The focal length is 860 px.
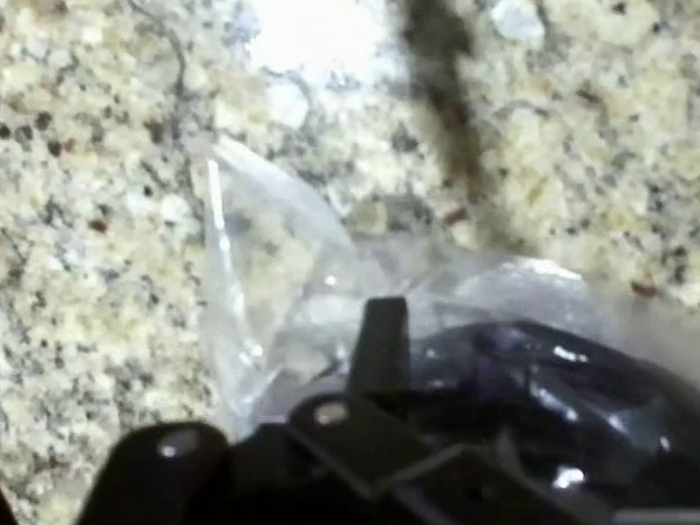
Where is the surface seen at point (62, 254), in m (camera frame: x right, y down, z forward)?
(-0.072, -0.002, 0.235)

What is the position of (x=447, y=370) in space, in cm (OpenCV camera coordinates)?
(2.0, 2.3, 17.9)

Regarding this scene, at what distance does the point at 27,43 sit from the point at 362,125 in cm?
9.4

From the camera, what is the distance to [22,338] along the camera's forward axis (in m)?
0.24

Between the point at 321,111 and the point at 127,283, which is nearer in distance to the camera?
the point at 321,111

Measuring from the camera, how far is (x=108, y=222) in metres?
0.23

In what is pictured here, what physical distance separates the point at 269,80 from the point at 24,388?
0.351 ft

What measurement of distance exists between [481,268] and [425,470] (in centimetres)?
9.4

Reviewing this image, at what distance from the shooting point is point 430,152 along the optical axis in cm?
19.1

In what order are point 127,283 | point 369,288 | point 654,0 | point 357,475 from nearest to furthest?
point 357,475 → point 654,0 → point 369,288 → point 127,283

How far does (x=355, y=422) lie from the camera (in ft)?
0.38

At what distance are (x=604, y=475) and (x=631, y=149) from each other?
2.63 inches

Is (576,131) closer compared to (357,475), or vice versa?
(357,475)

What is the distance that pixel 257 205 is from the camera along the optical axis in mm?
210

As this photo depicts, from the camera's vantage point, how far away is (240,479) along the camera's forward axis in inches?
4.47

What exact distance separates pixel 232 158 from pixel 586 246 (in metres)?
0.09

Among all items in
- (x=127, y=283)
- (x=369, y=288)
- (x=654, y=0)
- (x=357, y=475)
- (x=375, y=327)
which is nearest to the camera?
(x=357, y=475)

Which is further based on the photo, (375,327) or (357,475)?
(375,327)

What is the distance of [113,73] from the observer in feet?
0.73

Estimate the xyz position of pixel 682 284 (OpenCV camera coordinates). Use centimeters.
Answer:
(6.9, 0.5, 17.0)

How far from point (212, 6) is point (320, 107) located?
3.7cm

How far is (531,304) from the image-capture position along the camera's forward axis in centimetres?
17.9

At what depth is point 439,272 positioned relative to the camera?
7.41 inches
